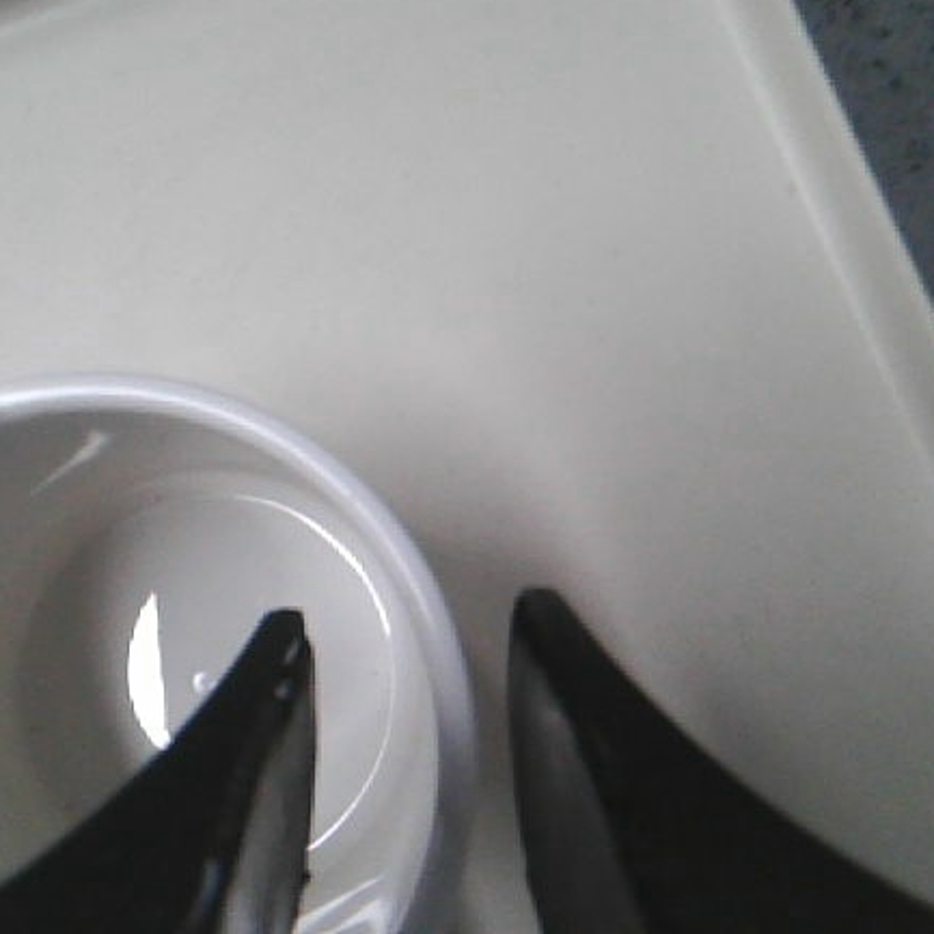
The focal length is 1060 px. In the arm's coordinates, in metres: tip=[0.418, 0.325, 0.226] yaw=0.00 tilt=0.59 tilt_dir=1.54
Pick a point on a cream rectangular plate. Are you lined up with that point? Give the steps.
Cream rectangular plate: at (488, 188)
Going straight down, the gripper lands at: (428, 678)
Offset right in the picture ~ 0.017 m
Offset up in the picture ~ 0.100 m
Picture right, in the arm's axes = (cos(yaw), sin(yaw)) = (cos(0.00), sin(0.00)) = (1.000, 0.000)
Picture up, in the arm's axes = (-sin(yaw), cos(yaw)) = (0.000, 1.000)
Move = offset right * picture right + offset up * picture up = 0.017 * (1.000, 0.000) + 0.100 * (0.000, 1.000) = (0.017, 0.100) m
New position = tip + move = (0.418, 0.325) + (0.017, 0.100) = (0.435, 0.425) m
Distance to move = sqrt(0.017**2 + 0.100**2) = 0.101 m
Lined up (within 0.02 m)? 0.101 >= 0.02, so no
